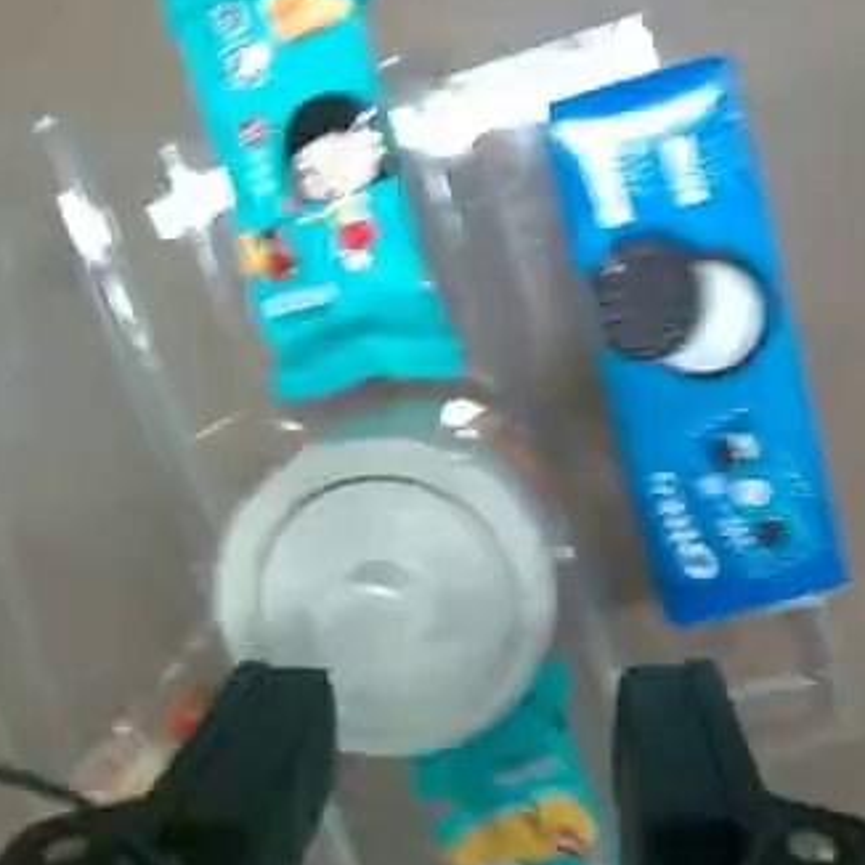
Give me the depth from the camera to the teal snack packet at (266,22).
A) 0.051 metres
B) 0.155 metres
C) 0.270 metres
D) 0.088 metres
C)
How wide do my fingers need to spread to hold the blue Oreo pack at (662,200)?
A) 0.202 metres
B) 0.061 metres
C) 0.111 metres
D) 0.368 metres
B)
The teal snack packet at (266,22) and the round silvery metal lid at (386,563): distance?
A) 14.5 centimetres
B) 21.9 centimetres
A)
